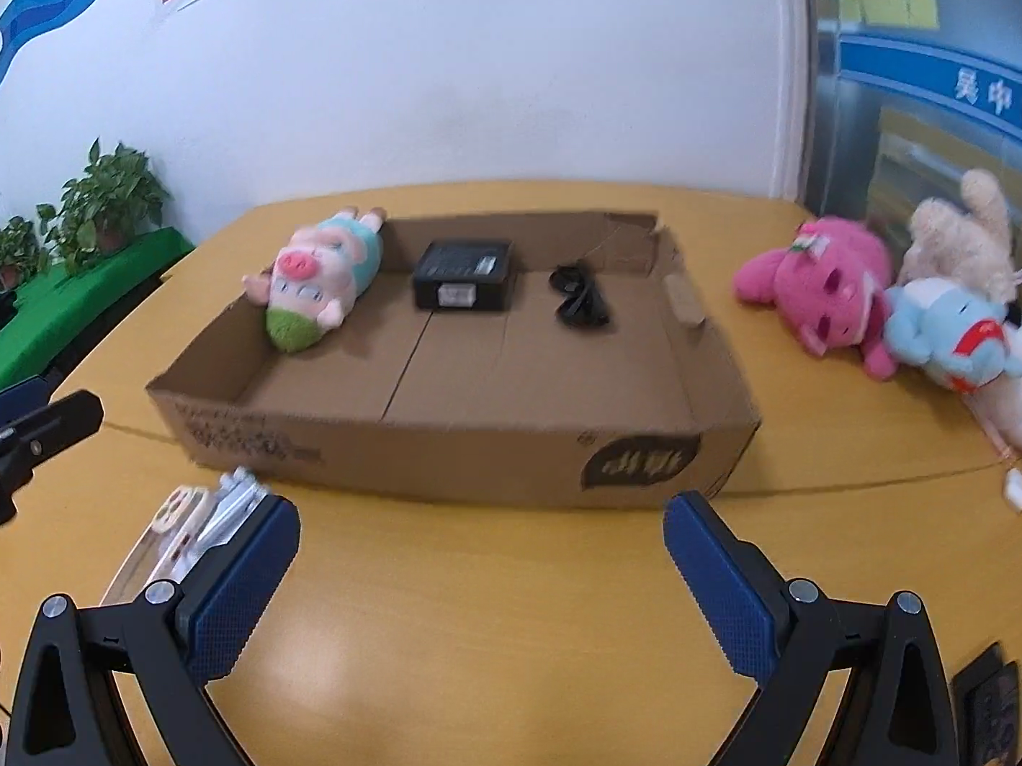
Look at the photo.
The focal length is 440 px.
[request] Splitting the photo down the middle, which half would be safe to throw away if the pig plush @ x=314, y=281 is needed, left or right?
1. right
2. left
[reply] 1
[request] If someone blew on the pink plush @ x=825, y=292 from the side facing away from the middle of the photo, which way would it drift in the image, left or right?
1. right
2. left
[reply] 2
